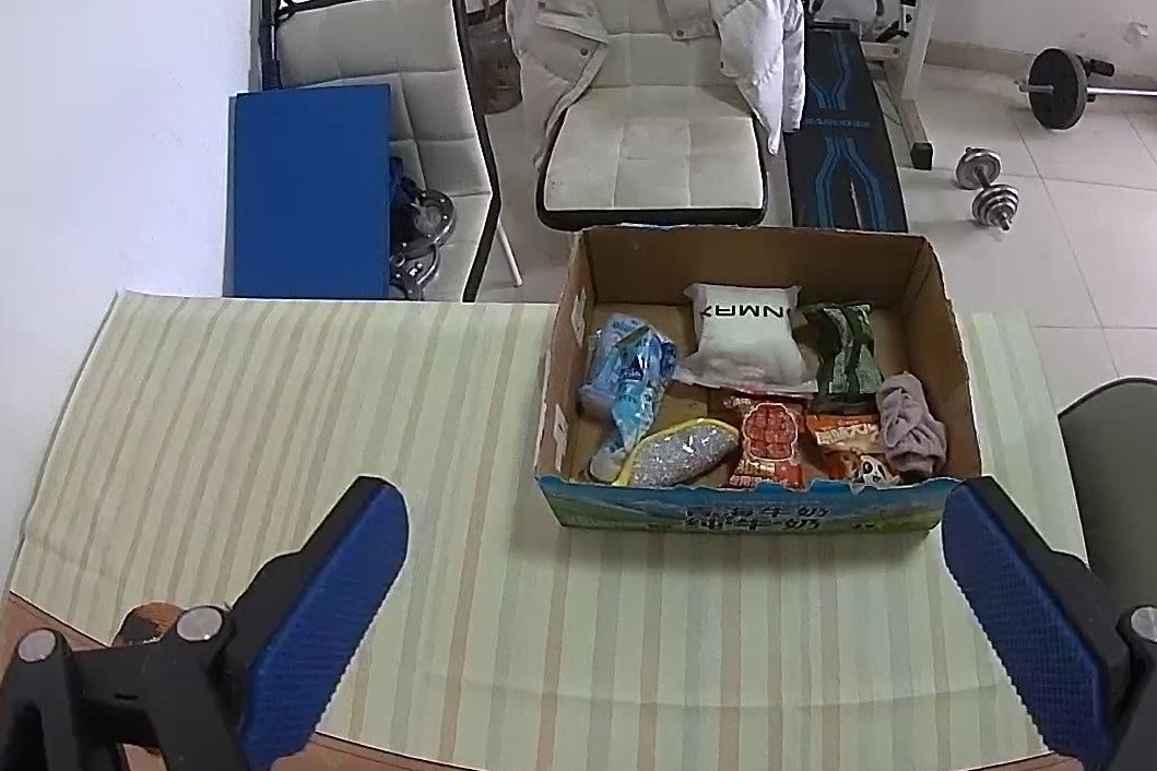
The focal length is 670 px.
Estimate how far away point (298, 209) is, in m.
1.011
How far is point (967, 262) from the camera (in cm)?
165.8
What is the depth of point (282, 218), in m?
1.003
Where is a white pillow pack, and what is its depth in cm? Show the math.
Location: (742, 333)
Edges: (745, 390), (751, 287)
Size in pixels = √((751 − 745)² + (390 − 287)²) = 103 px
Physical size ≈ 9.8 cm
Distance from the camera = focal length × physical size ÷ size in pixels = 670 × 9.8 ÷ 103 = 63.7 cm
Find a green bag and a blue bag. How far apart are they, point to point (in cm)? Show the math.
Green bag: pixel (838, 352), depth ≈ 61.4 cm
Blue bag: pixel (626, 365), depth ≈ 59.3 cm
Gap across the image ≈ 19.6 cm
Depth gap = 61.4 − 59.3 = 2.1 cm
Distance = √(gap across the image² + depth gap²) = √(19.6² + 2.1²) = 19.7 cm
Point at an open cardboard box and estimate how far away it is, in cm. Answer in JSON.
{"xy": [947, 330], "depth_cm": 55.2}
